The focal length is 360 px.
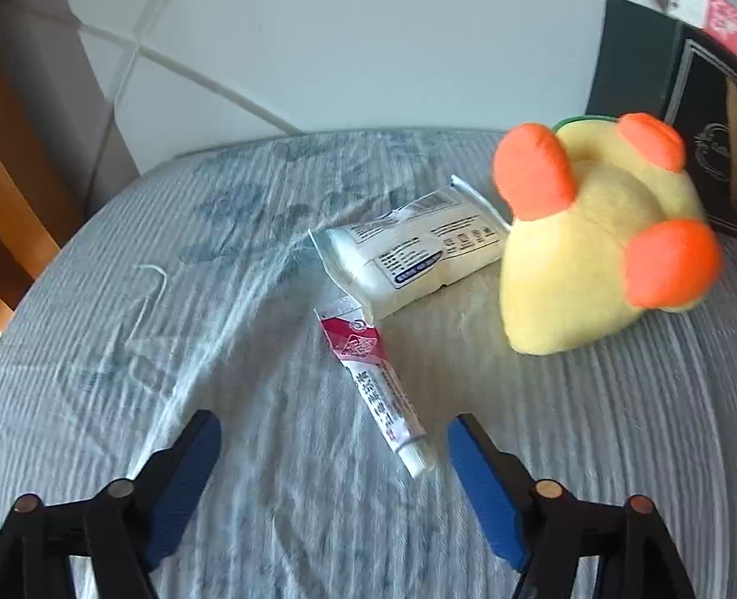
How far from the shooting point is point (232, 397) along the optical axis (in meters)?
0.142

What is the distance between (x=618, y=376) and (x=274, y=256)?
7.49 inches

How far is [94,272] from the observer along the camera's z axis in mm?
197

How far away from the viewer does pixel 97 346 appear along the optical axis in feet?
0.522

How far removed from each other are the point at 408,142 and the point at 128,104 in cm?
28.1

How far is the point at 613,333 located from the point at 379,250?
13.3 centimetres

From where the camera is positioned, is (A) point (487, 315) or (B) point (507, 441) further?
(A) point (487, 315)

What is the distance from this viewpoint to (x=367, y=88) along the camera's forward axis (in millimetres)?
294

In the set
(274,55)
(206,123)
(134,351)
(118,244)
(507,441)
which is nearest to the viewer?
(507,441)

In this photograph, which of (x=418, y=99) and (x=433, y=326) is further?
(x=418, y=99)

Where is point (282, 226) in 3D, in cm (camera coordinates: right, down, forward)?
(-5.1, -4.4, 20.9)

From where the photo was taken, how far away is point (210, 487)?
0.385 feet

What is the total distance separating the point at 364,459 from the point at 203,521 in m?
0.068

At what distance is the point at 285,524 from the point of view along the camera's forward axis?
110 millimetres

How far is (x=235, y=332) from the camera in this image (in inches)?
6.39

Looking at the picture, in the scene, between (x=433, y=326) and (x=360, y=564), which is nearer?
(x=360, y=564)

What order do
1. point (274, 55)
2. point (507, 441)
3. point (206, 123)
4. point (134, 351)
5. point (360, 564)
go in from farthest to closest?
point (206, 123)
point (274, 55)
point (134, 351)
point (507, 441)
point (360, 564)

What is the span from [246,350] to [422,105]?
0.281 metres

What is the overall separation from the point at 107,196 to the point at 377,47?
1.145ft

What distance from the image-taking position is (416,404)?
0.139m

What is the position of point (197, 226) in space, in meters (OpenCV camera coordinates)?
(-0.112, -0.050, 0.216)

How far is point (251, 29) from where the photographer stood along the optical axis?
9.30 inches

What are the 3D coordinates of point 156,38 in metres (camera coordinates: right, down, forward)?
(-0.182, -0.244, 0.221)
